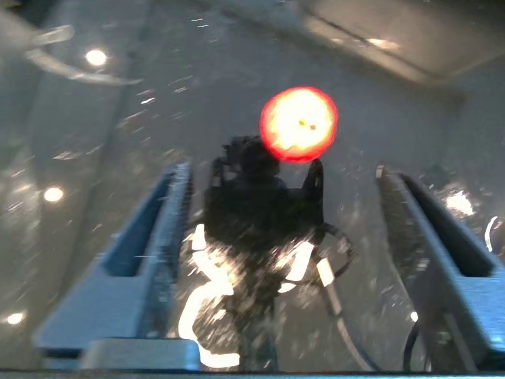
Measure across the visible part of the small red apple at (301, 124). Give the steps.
Real size ≈ 3.5 cm
Opposite edges: (260, 124), (336, 124)
Size in pixels = 336 - 260 = 76 px
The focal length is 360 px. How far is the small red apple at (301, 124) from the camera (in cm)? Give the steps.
Depth = focal length · real size / size in pixels = 360 · 3.5 / 76 = 16.6 cm
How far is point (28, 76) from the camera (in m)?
0.182
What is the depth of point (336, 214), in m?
0.191
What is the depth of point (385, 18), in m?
0.185
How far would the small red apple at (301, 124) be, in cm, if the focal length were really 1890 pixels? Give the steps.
Depth = focal length · real size / size in pixels = 1890 · 3.5 / 76 = 87.0 cm
